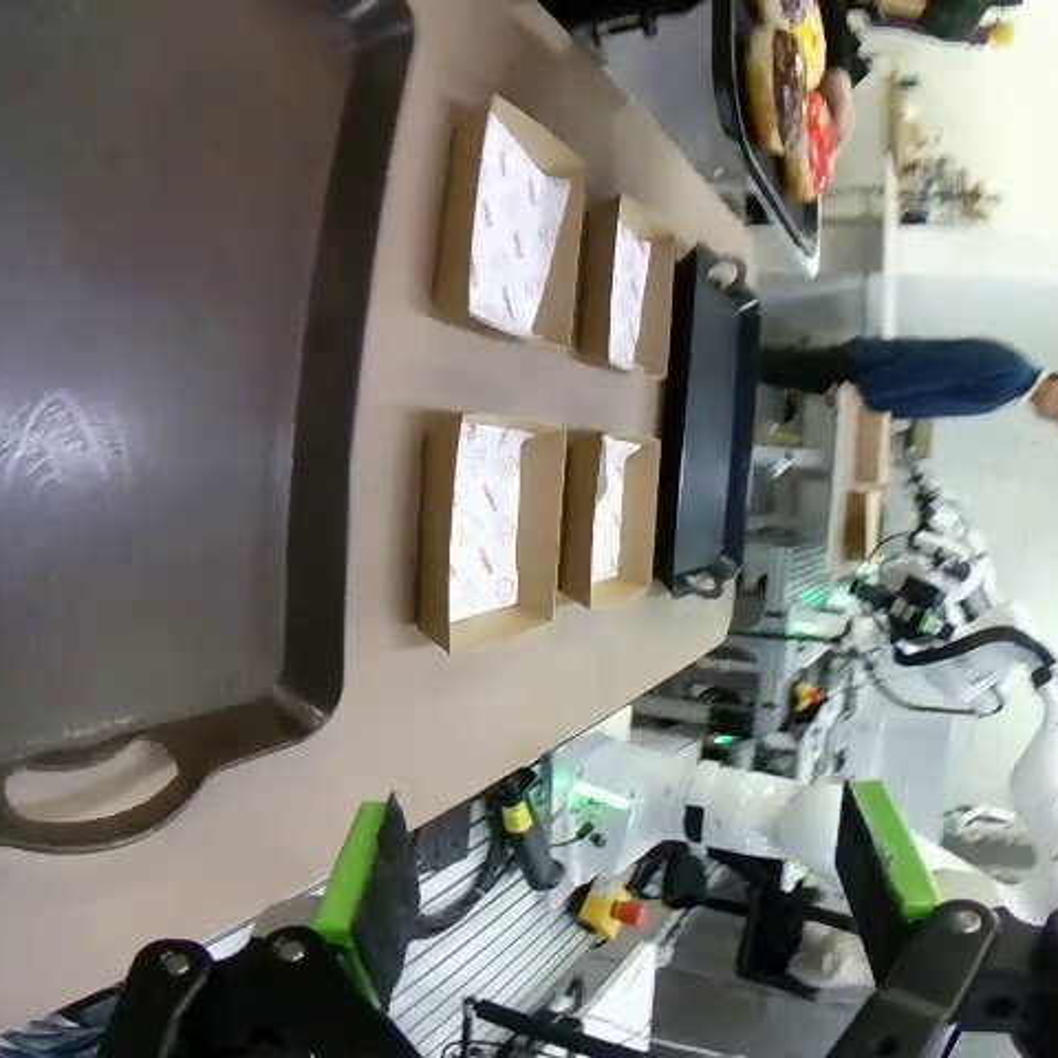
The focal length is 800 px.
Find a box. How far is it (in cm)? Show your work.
Location: (545, 450)
Opposite edges: (481, 644), (497, 418)
Span in pixels = √((497 - 481)² + (644 - 418)²) = 227 px
Real span ≈ 15.4 cm
Distance from the camera = focal length · real span / span in pixels = 800 · 15.4 / 227 = 54.3 cm
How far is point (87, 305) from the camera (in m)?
0.245
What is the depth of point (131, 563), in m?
0.283
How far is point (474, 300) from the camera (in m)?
0.504
